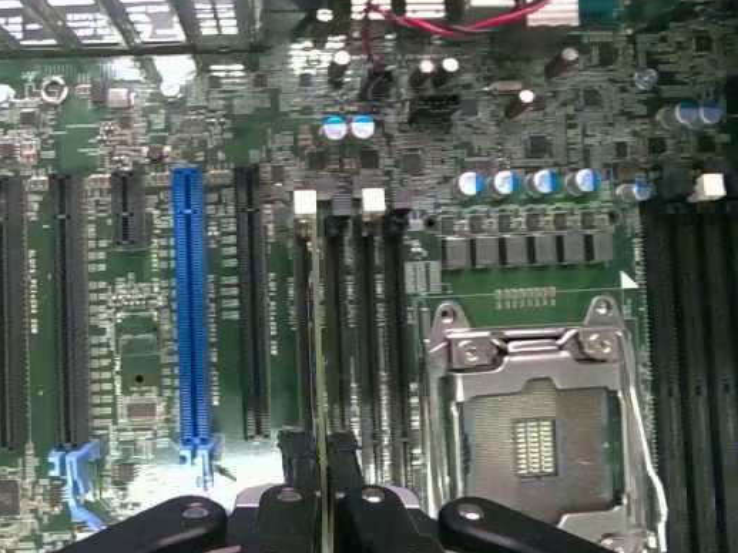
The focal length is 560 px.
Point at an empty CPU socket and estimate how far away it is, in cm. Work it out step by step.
Pixel: (534, 435)
Edges: (427, 423), (639, 417)
Size in the image = √((639 − 427)² + (423 − 417)²) = 212 px
Physical size ≈ 7.5 cm
Depth = focal length × physical size ÷ size in the image = 560 × 7.5 ÷ 212 = 19.8 cm
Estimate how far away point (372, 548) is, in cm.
8.2
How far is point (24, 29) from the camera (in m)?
0.18
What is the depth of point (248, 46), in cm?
19.4
